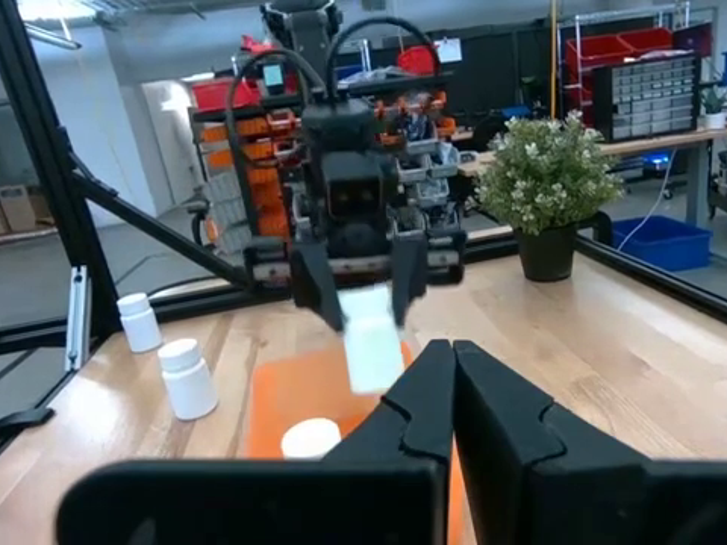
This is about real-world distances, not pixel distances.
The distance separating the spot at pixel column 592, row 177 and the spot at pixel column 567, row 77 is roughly 4551 mm.
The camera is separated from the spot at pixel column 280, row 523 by 36 mm.
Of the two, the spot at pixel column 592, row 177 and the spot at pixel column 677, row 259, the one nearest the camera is the spot at pixel column 592, row 177.
